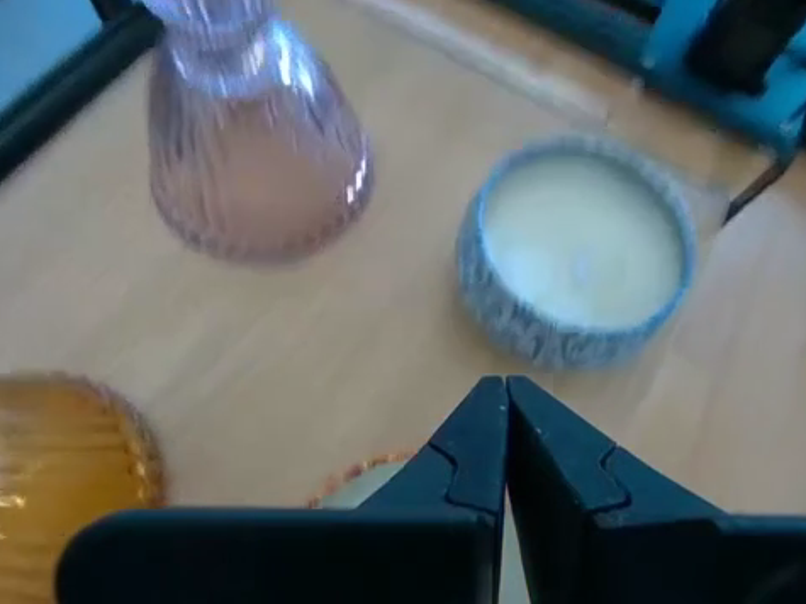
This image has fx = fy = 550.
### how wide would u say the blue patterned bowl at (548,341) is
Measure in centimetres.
5.7 centimetres.

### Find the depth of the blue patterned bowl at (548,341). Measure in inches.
5.4 inches.

